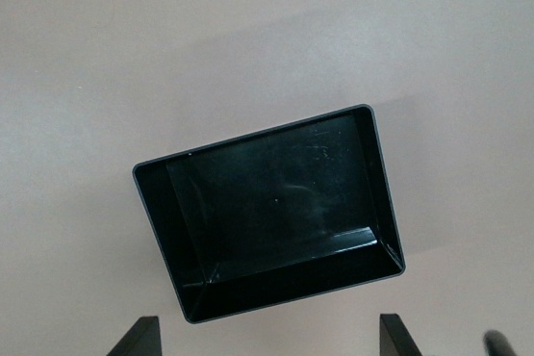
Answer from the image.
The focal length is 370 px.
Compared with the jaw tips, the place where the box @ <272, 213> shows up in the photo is higher.
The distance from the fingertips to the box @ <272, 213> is 434 mm.
